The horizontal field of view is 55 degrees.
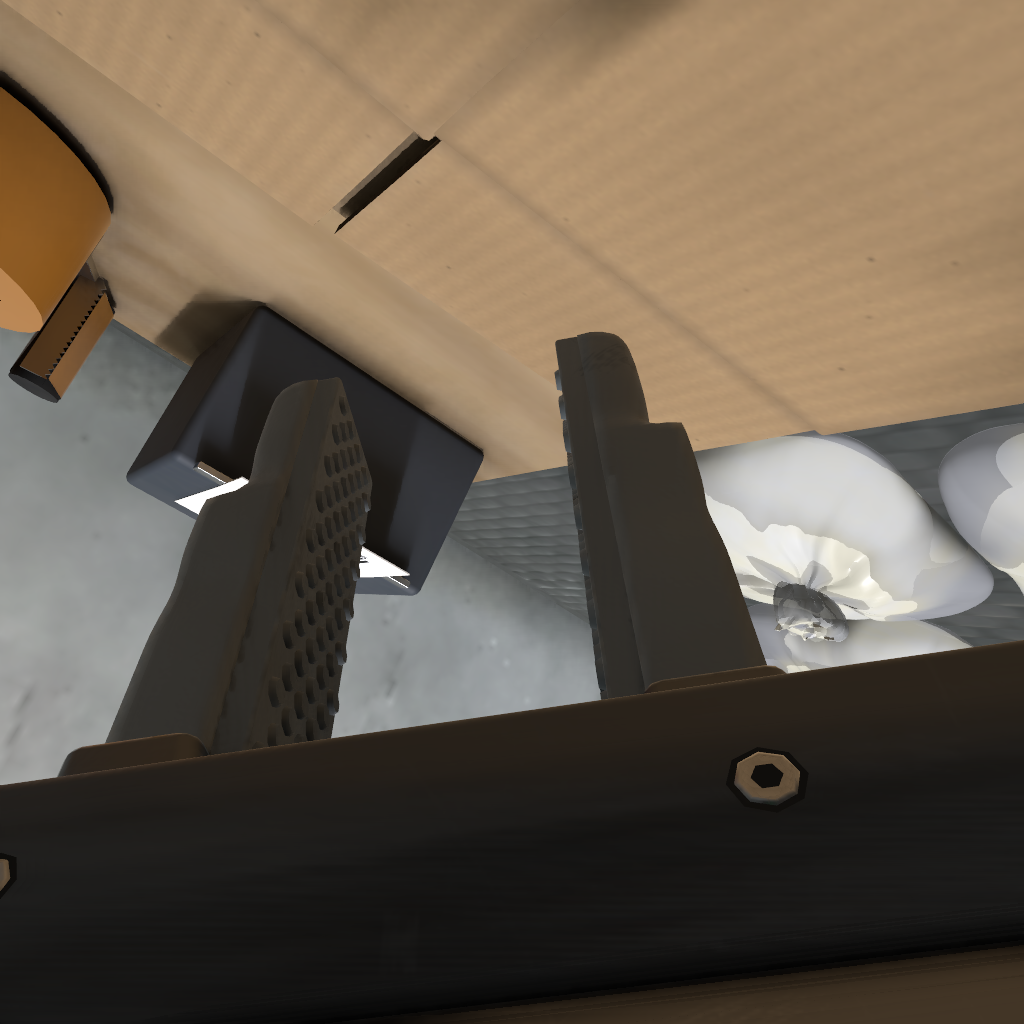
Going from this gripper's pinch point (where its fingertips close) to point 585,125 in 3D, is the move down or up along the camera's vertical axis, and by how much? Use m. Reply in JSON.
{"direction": "up", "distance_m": 0.068}

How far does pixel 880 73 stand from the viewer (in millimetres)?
169

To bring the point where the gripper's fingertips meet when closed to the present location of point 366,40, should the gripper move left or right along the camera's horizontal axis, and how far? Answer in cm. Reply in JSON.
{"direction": "left", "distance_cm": 2.4}

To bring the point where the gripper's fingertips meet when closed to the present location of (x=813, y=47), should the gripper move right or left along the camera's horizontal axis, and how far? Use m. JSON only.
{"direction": "right", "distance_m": 0.060}

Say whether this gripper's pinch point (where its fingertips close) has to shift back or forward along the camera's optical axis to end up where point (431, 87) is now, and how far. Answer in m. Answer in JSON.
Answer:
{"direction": "forward", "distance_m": 0.067}

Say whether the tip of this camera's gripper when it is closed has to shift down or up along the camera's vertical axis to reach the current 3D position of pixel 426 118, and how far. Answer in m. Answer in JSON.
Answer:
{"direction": "up", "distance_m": 0.077}

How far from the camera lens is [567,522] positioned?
1.717ft

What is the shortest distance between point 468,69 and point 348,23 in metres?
0.028

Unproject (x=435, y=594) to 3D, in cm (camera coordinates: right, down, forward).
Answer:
(-5.2, 5.6, 66.1)

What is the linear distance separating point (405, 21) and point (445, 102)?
22 mm

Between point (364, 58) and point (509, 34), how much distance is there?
0.041 meters

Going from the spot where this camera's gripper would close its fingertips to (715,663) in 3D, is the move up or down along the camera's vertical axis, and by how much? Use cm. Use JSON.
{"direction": "down", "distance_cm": 2.8}

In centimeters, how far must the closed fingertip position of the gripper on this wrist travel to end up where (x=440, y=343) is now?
22.0

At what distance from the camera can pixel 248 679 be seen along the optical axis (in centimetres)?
9.5

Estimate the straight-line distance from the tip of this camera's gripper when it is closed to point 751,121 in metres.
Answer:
0.090

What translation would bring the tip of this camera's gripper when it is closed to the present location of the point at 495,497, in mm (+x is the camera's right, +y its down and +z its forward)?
(-1, 7, 384)

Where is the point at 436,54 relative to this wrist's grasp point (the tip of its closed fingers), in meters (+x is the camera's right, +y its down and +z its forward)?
(-0.008, -0.082, 0.056)

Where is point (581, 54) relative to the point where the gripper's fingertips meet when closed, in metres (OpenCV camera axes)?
(0.022, -0.074, 0.040)

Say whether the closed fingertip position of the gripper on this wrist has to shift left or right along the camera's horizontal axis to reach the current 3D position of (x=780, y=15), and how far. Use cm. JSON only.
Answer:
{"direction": "right", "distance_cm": 5.4}

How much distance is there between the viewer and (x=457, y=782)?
0.063 meters
